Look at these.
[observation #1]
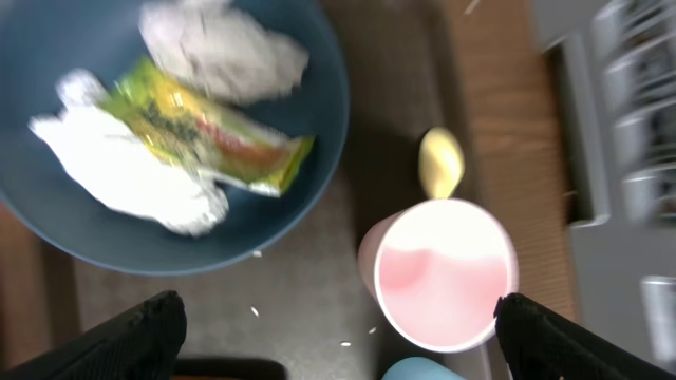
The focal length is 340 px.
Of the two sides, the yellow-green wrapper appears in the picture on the left.
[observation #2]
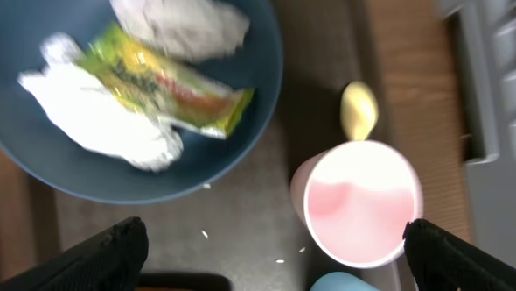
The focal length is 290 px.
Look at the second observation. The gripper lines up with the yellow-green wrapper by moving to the left.
